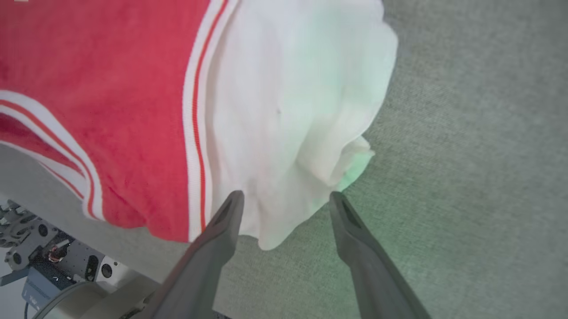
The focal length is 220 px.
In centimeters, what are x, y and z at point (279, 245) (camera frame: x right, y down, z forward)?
(-0.2, 5.1, 13.1)

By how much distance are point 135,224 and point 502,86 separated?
219 millimetres

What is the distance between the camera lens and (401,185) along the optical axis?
110 mm

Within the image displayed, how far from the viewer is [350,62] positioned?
0.103m

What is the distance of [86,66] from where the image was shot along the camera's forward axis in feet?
0.406

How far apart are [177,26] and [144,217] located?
114mm

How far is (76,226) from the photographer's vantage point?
0.164 m

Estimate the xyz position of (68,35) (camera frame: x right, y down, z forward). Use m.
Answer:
(-0.129, -0.074, 0.124)

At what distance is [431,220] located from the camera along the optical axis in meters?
0.110

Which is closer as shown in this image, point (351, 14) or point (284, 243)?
point (351, 14)

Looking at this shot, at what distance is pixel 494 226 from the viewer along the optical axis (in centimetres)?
10.6

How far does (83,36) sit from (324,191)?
0.165 meters

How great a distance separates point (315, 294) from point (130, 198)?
126 millimetres

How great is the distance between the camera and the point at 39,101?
5.10 inches

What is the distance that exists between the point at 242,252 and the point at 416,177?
0.107 meters

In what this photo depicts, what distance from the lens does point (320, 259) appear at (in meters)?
0.127

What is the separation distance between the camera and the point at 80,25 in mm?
122

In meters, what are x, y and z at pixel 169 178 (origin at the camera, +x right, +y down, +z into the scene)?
(-0.067, 0.012, 0.128)

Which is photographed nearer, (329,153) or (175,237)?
(329,153)

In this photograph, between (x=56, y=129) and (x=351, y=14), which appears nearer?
(x=351, y=14)

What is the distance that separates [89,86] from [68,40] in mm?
33
